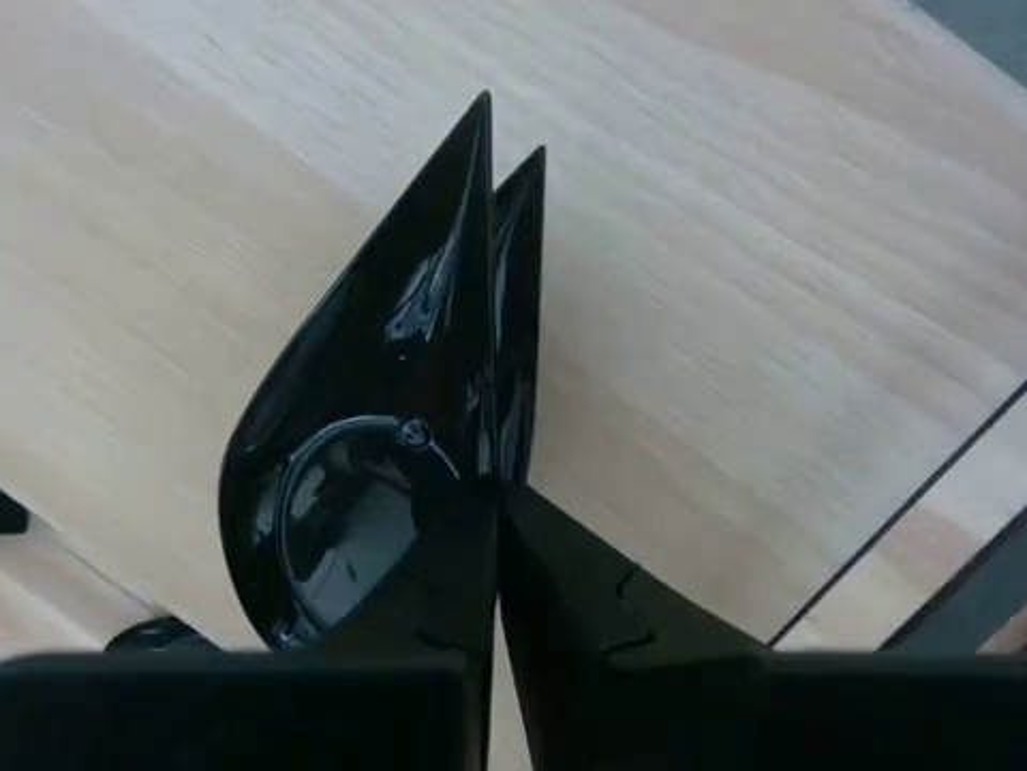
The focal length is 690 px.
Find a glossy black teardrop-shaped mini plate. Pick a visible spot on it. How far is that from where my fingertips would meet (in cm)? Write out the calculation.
Where the fingertips would meet: pixel (495, 507), depth ≈ 10.9 cm
Glossy black teardrop-shaped mini plate: pixel (369, 429), depth ≈ 11.1 cm
Forward = object depth - fingertip depth = 11.1 - 10.9 = 0.2 cm
Right of the fingertips ≈ -2.0 cm
Down from the fingertips ≈ -1.2 cm
Straight-line distance = √(forward² + right² + down²) = √(0.2² + (-2.0)² + (-1.2)²) = 2.3 cm
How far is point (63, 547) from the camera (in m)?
0.342
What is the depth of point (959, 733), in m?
0.035
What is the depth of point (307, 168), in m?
0.145
